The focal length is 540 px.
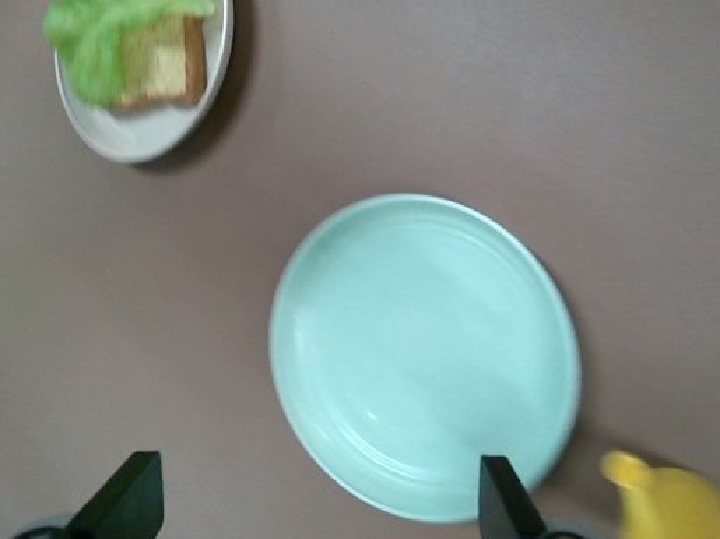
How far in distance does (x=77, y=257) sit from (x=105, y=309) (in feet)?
0.20

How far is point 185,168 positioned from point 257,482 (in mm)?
256

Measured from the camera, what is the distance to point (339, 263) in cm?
36.0

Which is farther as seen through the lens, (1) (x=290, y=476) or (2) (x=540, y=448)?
(1) (x=290, y=476)

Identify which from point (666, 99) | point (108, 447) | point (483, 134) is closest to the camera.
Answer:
point (666, 99)

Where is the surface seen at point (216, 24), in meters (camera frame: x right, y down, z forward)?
(-0.106, -0.180, 0.395)

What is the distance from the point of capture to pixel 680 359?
0.914ft

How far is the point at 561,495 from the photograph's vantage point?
0.31m

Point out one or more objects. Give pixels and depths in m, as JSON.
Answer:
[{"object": "mint-green plate", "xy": [424, 352], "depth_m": 0.341}]

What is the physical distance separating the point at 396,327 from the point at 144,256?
9.60 inches

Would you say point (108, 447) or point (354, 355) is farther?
point (108, 447)

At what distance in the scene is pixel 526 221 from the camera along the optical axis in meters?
0.31

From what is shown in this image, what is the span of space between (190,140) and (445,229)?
0.754 ft

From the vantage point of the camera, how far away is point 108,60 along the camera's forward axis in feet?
1.39

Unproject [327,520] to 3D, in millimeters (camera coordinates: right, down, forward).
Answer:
(-23, 183, 392)

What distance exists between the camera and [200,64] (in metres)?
0.40

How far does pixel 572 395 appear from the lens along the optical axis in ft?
0.93

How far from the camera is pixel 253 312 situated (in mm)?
412
